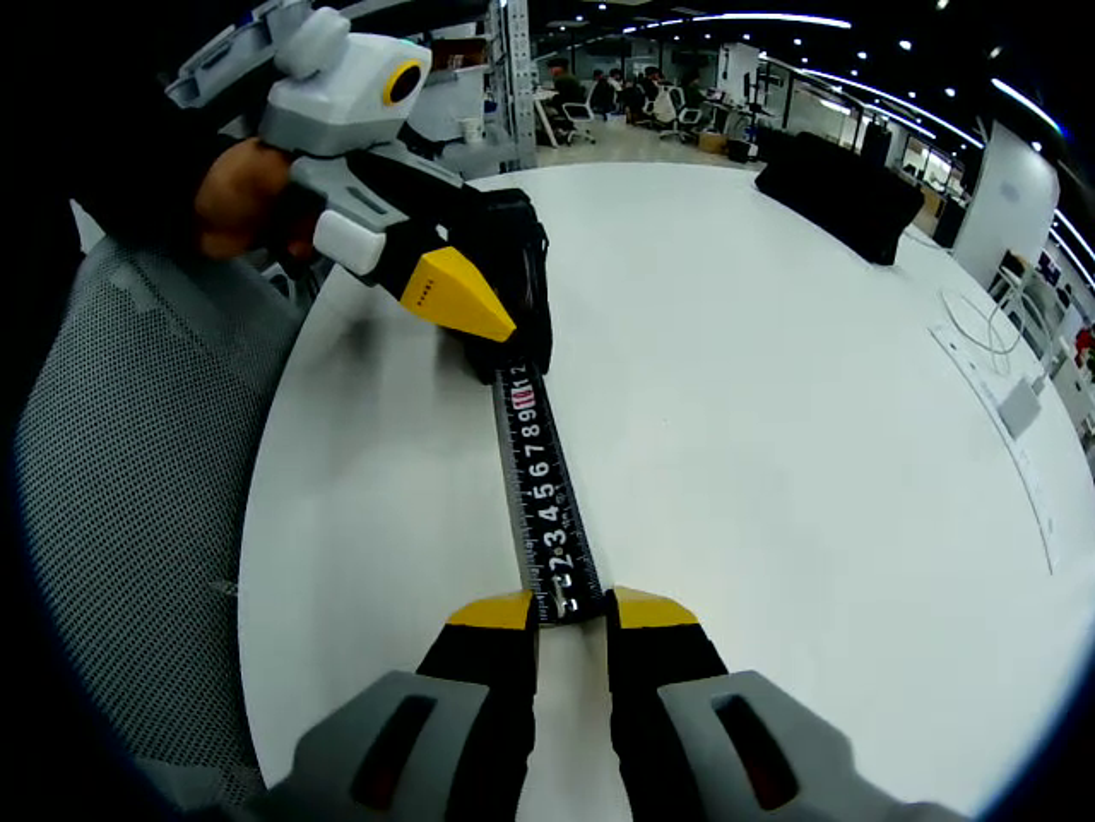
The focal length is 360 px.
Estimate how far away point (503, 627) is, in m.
0.082
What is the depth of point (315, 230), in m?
0.115
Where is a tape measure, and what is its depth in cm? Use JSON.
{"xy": [560, 572], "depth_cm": 11.8}
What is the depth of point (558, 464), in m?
0.143
